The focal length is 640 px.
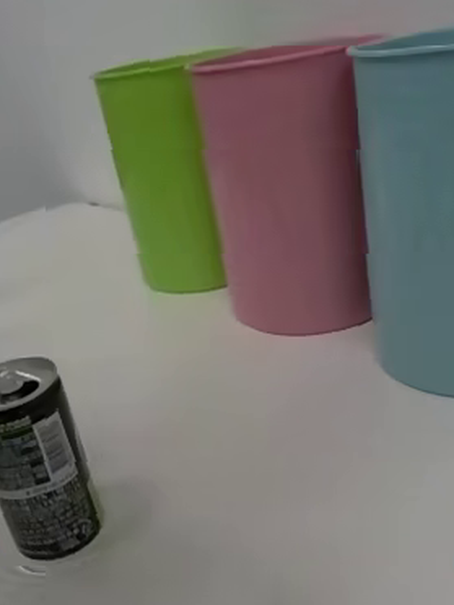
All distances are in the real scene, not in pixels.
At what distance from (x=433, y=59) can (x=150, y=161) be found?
13.15 inches

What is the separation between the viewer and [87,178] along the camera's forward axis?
3.529ft

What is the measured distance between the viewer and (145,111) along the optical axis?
60.9 centimetres

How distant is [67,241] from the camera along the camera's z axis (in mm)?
941

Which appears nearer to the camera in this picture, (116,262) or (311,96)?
(311,96)

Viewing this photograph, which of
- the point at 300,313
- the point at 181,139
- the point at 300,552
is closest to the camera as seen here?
the point at 300,552

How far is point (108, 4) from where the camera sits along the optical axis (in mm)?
851

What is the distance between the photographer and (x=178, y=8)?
0.75 metres

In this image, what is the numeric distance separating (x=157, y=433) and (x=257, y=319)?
165 mm

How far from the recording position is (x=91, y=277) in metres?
0.78

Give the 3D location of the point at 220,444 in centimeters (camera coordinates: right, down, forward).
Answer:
(-0.4, 9.5, 42.3)

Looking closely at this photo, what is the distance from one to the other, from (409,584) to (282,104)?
332mm

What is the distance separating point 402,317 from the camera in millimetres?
442

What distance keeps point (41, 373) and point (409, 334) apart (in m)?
0.25

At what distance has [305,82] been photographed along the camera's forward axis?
0.47m

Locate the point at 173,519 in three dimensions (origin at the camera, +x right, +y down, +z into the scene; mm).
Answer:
(-31, 126, 361)

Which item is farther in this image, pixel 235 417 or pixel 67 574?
pixel 235 417
